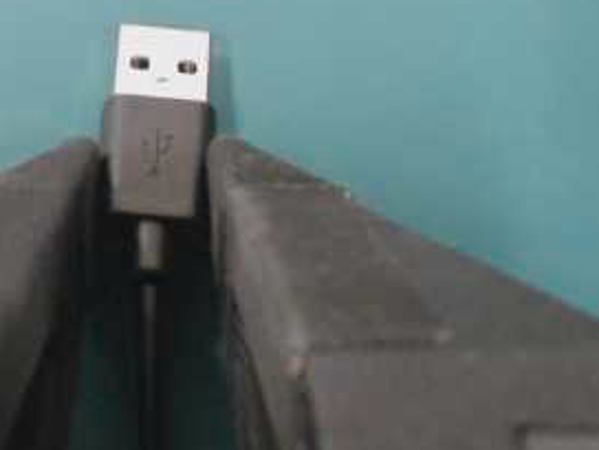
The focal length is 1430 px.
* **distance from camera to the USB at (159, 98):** 0.163 metres
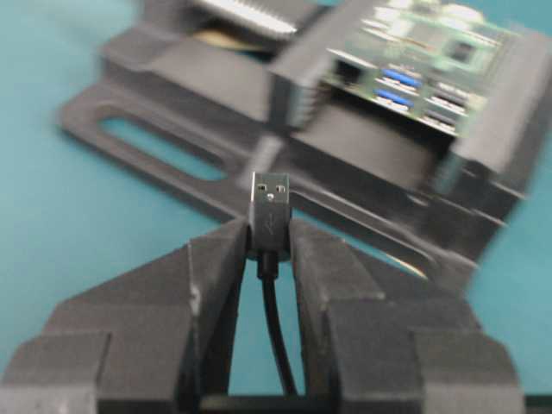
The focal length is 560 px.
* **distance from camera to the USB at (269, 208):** 0.164 metres
